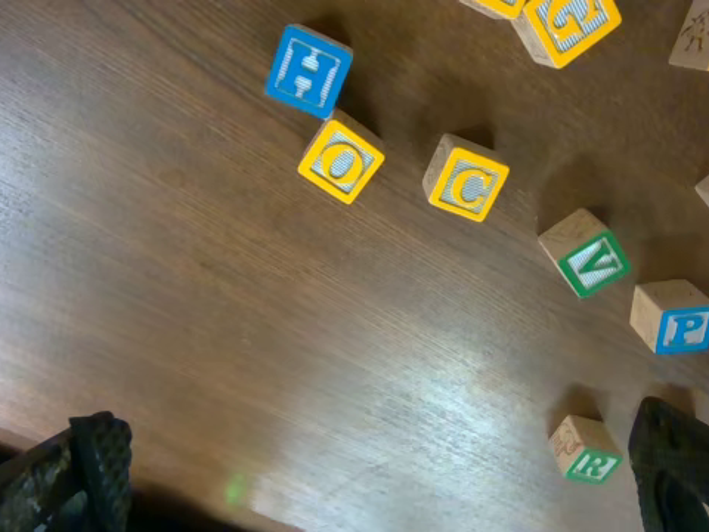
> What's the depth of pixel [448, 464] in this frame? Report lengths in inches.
14
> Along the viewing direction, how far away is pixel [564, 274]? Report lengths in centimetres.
25
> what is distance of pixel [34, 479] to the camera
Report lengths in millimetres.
70
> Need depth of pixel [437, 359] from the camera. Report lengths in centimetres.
31
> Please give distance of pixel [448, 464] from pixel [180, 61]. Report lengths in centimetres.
32
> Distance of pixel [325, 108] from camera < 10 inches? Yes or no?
yes
